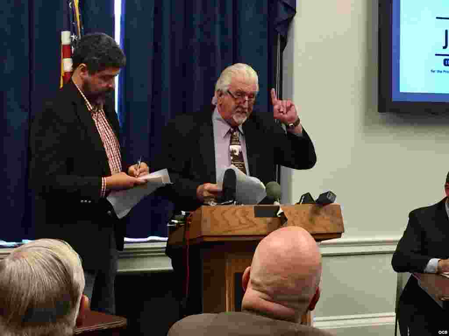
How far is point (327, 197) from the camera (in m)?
2.975
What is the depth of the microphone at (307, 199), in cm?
311.1
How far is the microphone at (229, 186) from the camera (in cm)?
298.8
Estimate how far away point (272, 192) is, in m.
3.039
